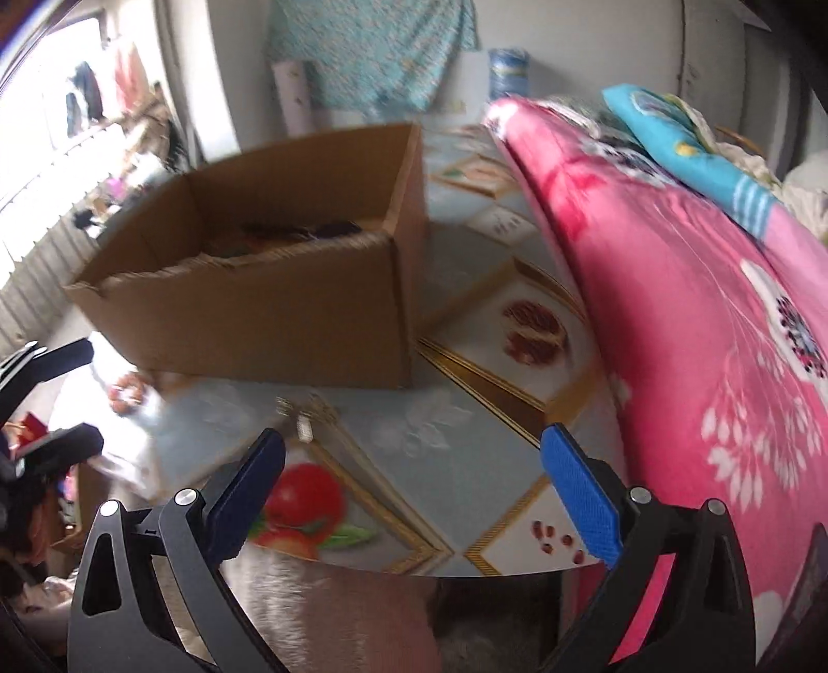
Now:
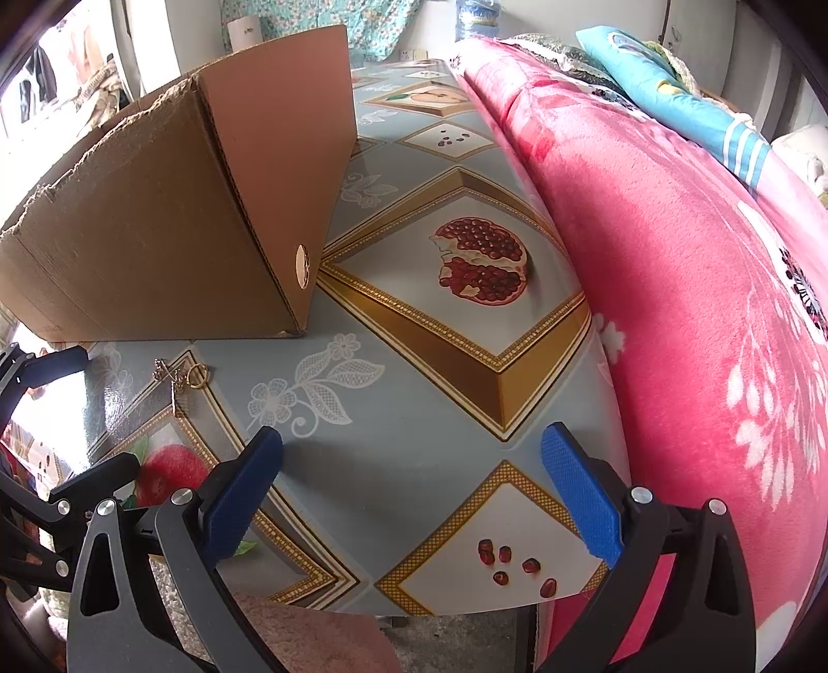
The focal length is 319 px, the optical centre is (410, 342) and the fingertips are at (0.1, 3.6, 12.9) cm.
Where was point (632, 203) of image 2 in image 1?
[643, 285]
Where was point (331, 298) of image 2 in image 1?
[428, 361]
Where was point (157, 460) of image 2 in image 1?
[291, 475]
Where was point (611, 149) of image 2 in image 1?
[630, 234]
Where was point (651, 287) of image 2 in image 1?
[651, 352]
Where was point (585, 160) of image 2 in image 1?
[609, 245]
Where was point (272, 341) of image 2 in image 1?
[385, 391]
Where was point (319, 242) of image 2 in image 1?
[416, 318]
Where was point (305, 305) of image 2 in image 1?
[412, 367]
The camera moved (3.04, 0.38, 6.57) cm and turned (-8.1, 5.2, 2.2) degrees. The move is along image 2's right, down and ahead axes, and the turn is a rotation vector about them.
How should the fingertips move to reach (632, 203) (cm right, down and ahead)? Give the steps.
Same point in image 1: (643, 285)
Lens distortion: too large to triangulate
Estimated depth ≈ 15.6 cm
Right of the camera ≈ 14.5 cm
Down from the camera ≈ -9.1 cm
Offset = (right, down, depth) - fingertips = (14.5, -9.1, 15.6) - (0.1, 3.6, 12.9) = (14.4, -12.7, 2.7) cm
Between the fingers? no
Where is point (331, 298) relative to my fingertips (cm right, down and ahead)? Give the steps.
Same point in image 1: (428, 361)
Lens distortion: small
With the camera's turn undone = (428, 361) rotated by (8.1, -5.2, -2.2) degrees = (399, 316)
Disparity in x = 399 - 331 = 68 px
Pixels from centre = 399 - 410 = -11 px
Depth = (focal length × move right - pixels from centre × move ahead) / disparity = (319 × 3.04 - (-11) × 6.57) / 68 = (969.76 - (-72.27)) / 68 = 1042.03 / 68 = 15.3 cm
Right of the camera = (x - centre x) × depth / focal length = (331 - 410) × 15.3 / 319 = -3.8 cm
Down from the camera = (y - centre y) × depth / focal length = (298 - 342) × 15.3 / 319 = -2.1 cm
Offset = (right, down, depth) - fingertips = (-3.8, -2.1, 15.3) - (0.1, 3.6, 12.9) = (-3.9, -5.7, 2.4) cm
Between the fingers? no
